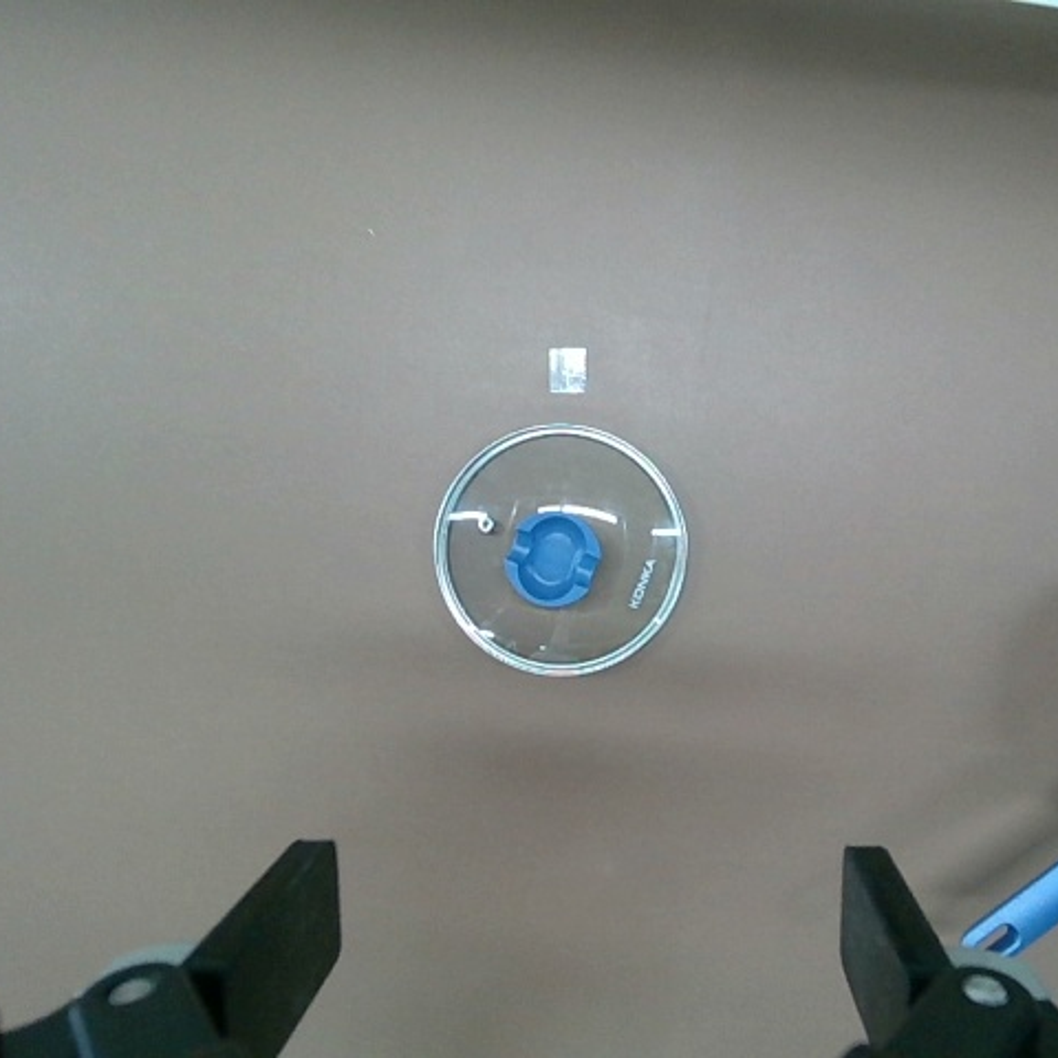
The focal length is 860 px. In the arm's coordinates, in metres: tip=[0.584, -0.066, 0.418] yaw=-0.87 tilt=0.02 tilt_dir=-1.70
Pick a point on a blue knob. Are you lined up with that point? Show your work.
Blue knob: pixel (556, 552)
Where the gripper would land: (627, 567)
Offset right in the picture ≈ -0.043 m
Offset up in the picture ≈ 0.018 m
Picture right, in the arm's axes = (cos(yaw), sin(yaw)) = (cos(-0.87), sin(-0.87)) = (0.645, -0.764)
Picture up, in the arm's axes = (-sin(yaw), cos(yaw)) = (0.764, 0.645)
Move = offset right * picture right + offset up * picture up = -0.043 * (0.645, -0.764) + 0.018 * (0.764, 0.645) = (-0.014, 0.044) m
Target = tip + move = (0.584, -0.066) + (-0.014, 0.044) = (0.570, -0.022) m
Distance to move = sqrt((-0.014)^2 + 0.044^2) = 0.046 m
Lined up (within 0.02 m)? 0.046 >= 0.02, so no
